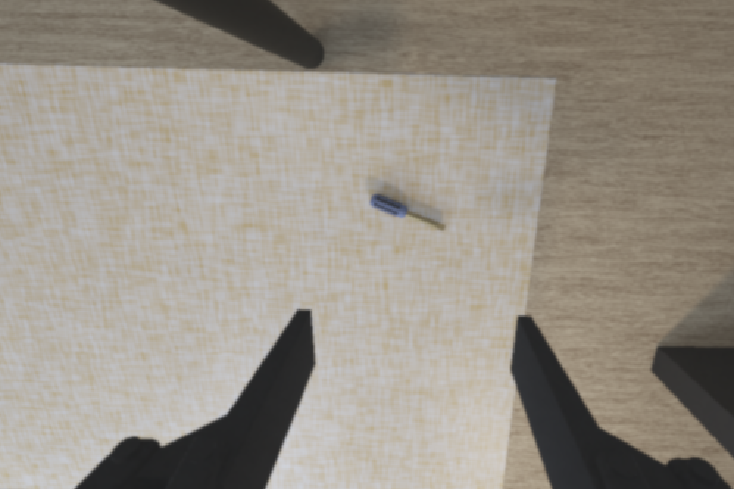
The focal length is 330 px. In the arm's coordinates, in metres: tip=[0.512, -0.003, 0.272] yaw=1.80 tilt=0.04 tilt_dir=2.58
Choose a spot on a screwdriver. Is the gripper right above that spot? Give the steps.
Screwdriver: at (402, 211)
Going straight down, the gripper lands at: (410, 181)
Gap right in the image ≈ -0.009 m
Gap up in the image ≈ -0.033 m
Image right, in the arm's axes = (cos(yaw), sin(yaw)) = (cos(1.80), sin(1.80)) = (-0.227, 0.974)
Image up, in the arm's axes = (-sin(yaw), cos(yaw)) = (-0.974, -0.227)
Move = gap right × image right + gap up × image up = -0.009 × (-0.227, 0.974) + (-0.033) × (-0.974, -0.227) = (0.034, -0.001) m
Goal = tip + move = (0.512, -0.003) + (0.034, -0.001) = (0.546, -0.004) m
Distance to move = √(0.034² + (-0.001)²) = 0.034 m
Lined up (within 0.02 m)? 0.034 ≥ 0.02, so no
